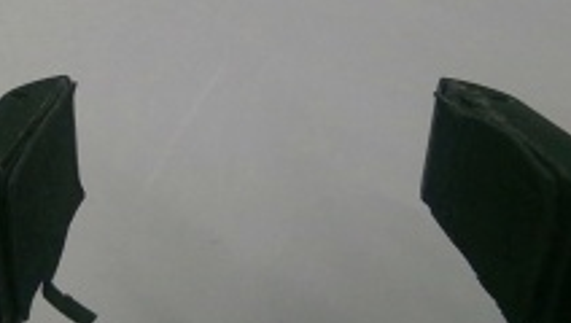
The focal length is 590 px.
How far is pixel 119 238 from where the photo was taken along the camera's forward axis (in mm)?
170

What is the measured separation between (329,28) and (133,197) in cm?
10.6

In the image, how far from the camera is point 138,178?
0.602 ft

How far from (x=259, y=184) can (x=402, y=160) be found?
46mm

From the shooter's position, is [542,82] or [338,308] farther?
[542,82]

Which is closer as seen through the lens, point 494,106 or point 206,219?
point 494,106

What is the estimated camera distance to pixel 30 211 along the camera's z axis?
0.077 metres

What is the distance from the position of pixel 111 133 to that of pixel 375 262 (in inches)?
3.75

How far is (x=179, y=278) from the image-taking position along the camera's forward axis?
0.534ft

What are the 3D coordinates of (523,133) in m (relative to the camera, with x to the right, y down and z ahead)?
(0.032, -0.004, 0.084)

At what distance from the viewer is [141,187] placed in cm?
18.2

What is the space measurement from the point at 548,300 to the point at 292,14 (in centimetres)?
17.7

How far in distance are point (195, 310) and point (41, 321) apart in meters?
0.041

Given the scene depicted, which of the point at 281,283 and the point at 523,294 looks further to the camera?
the point at 281,283

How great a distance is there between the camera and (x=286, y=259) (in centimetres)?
16.8

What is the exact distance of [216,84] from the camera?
8.31 inches

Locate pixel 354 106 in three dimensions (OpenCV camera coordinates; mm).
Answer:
(23, -19, 206)

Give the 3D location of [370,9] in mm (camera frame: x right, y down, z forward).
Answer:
(34, -62, 240)

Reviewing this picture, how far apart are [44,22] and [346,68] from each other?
12.6cm

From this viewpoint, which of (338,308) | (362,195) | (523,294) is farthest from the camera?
(362,195)

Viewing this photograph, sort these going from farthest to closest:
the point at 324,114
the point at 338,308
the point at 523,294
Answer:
the point at 324,114 → the point at 338,308 → the point at 523,294

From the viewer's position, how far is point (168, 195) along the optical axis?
180 mm

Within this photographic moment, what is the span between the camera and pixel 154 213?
176 mm
